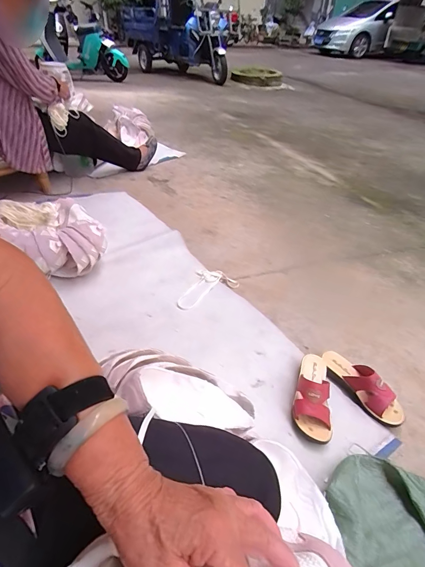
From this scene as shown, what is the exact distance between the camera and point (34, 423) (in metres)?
0.236

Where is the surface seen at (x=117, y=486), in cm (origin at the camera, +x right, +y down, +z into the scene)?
(-6.3, 13.5, 22.1)

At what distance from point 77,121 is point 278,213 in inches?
41.36

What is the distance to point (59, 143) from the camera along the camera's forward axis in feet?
4.846

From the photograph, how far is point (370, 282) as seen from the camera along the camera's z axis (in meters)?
1.262

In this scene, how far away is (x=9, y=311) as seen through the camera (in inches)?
9.86

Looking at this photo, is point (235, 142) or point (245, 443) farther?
point (235, 142)

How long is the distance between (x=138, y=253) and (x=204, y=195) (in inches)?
23.89

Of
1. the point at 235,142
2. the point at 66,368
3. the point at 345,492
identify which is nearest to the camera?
the point at 66,368

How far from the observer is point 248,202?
1709 millimetres

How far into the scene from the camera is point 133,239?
1.387 m

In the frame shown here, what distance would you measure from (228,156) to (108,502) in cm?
227.7

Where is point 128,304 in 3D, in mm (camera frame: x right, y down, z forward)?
(-265, 67, 1052)

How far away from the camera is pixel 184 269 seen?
121.0cm

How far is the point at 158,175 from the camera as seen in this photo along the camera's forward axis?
1.902 metres

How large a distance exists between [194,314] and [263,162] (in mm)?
1643

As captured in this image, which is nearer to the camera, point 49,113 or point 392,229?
point 49,113

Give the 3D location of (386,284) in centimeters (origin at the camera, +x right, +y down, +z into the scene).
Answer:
(65.2, 0.5, 125.0)

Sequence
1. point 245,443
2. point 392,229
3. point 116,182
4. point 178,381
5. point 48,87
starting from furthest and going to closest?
1. point 116,182
2. point 392,229
3. point 48,87
4. point 178,381
5. point 245,443

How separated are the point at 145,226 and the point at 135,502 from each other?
131.9 cm

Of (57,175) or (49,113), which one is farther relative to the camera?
(57,175)

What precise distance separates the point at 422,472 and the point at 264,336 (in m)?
0.465

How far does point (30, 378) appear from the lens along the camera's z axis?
241mm
